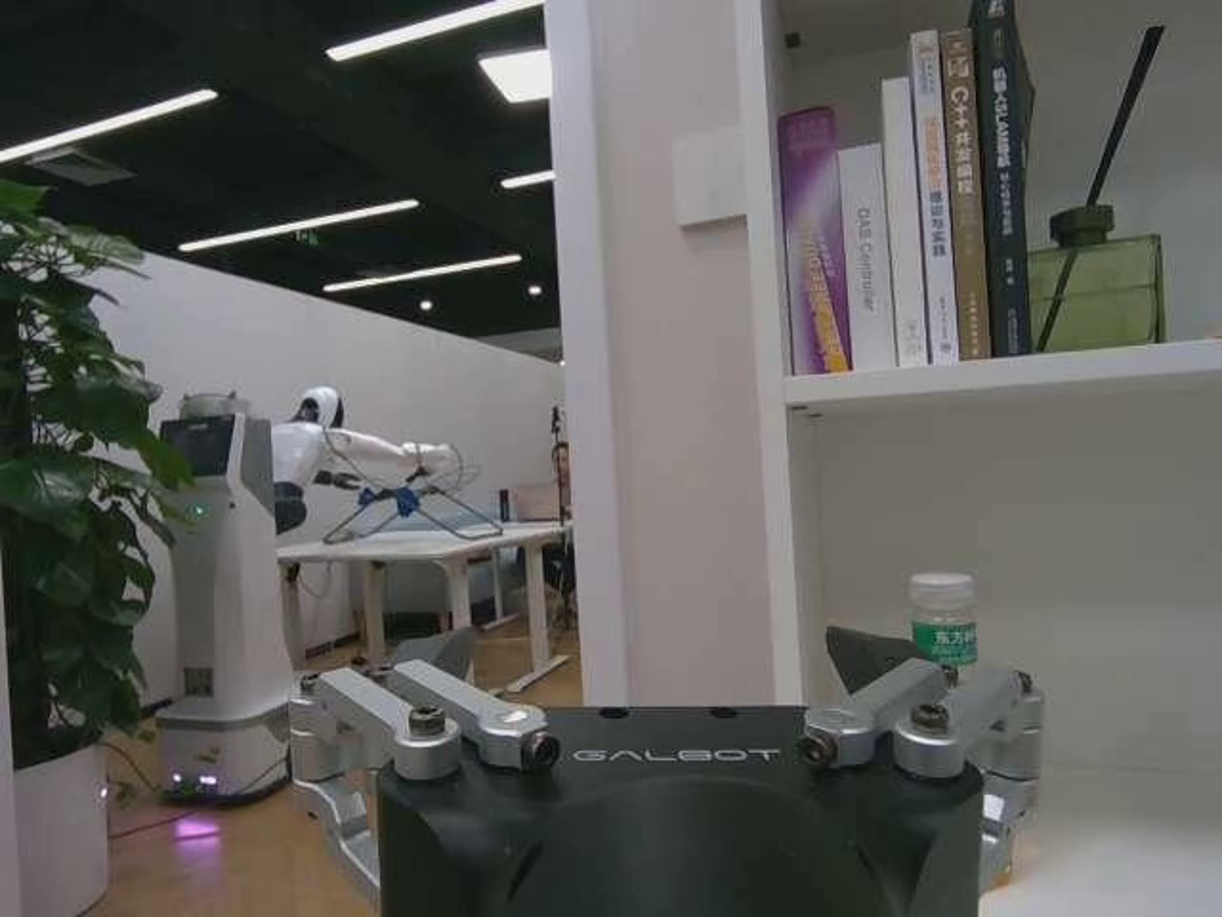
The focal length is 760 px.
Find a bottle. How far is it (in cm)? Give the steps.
Pixel: (944, 597)
Endpoints: (910, 626), (973, 624)
Apparent size = sqrt((973 - 910)^2 + (626 - 624)^2) = 63 px
Actual size ≈ 3.9 cm
Distance from the camera = focal length * actual size / apparent size = 760 * 3.9 / 63 = 47.0 cm
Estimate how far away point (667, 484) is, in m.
0.79
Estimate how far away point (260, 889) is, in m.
1.89
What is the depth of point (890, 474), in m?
0.71
